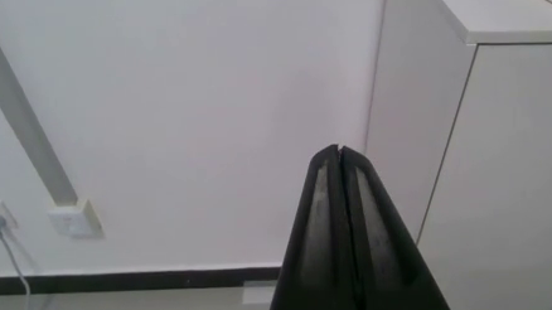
Of point (542,141) and point (465,59), the one farther from the camera is point (542,141).
Of the pair point (465,30) and the cabinet at (536,173), the one farther out is the cabinet at (536,173).
Relative to the camera, point (214,8) sits at a depth of 65.0 cm.
The estimated depth of point (3,56) from the camera is 69.3 cm.
The image puts point (54,9) at a depth of 65.1 cm.
Relative to the camera, point (329,49) sits at a depth of 68.8 cm.
